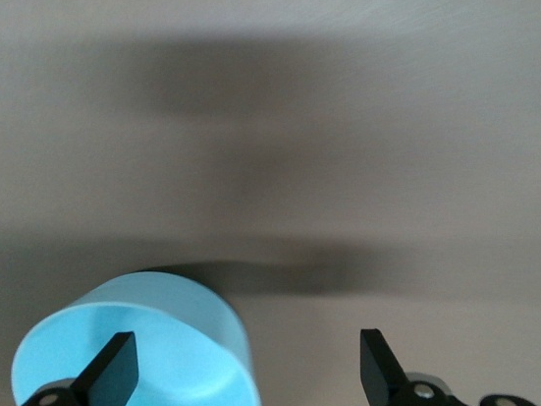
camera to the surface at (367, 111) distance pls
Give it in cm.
16.9cm
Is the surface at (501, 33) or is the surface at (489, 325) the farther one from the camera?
the surface at (489, 325)
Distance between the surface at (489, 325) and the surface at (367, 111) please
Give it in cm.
13.7cm
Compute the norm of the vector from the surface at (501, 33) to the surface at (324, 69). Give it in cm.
7.3cm
